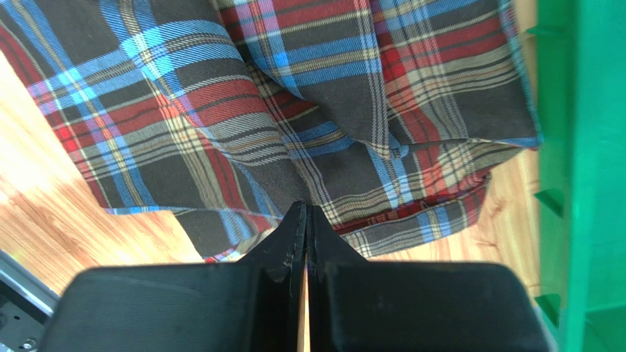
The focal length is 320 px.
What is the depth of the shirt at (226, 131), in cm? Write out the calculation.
Real span: about 32.5 cm
Edge pixels: (54, 131), (536, 131)
Span in pixels = 536 - 54 = 482 px
Distance from the camera = focal length * real span / span in pixels = 320 * 32.5 / 482 = 21.6 cm
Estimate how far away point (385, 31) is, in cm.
18.9
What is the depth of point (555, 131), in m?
0.20
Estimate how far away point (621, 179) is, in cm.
24.2
